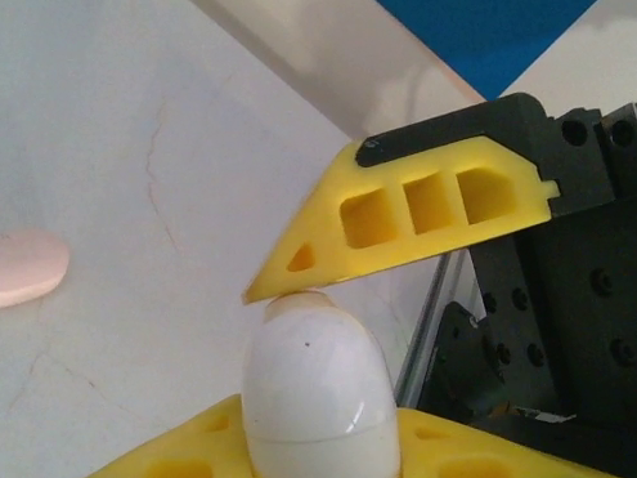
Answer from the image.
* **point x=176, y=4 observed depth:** 24 inches
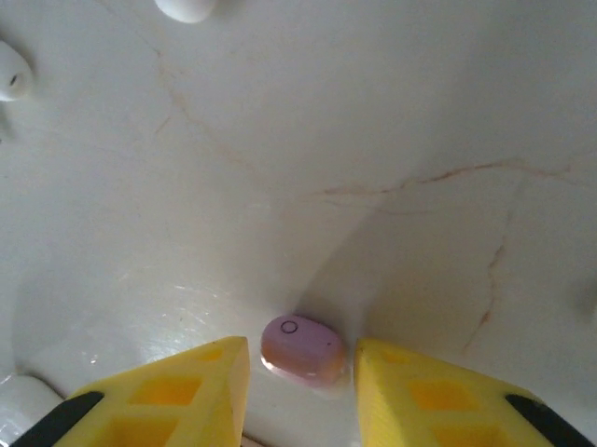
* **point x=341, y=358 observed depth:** 4 inches
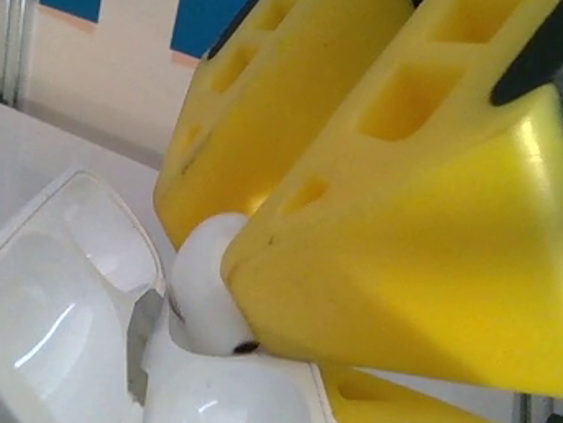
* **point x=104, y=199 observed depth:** 3 inches
